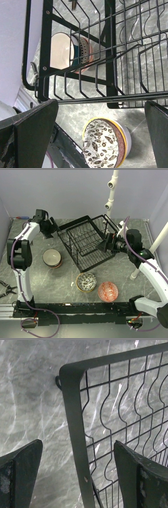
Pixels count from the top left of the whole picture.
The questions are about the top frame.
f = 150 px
* **gripper lateral delta to the brown bowl at 61,52 (cm):** left by 12.1
* **TCP approach offset of the brown bowl at 61,52 (cm):** 25.2
* **distance from fingertips to the leaf-patterned bowl at 103,143 (cm):** 27.3
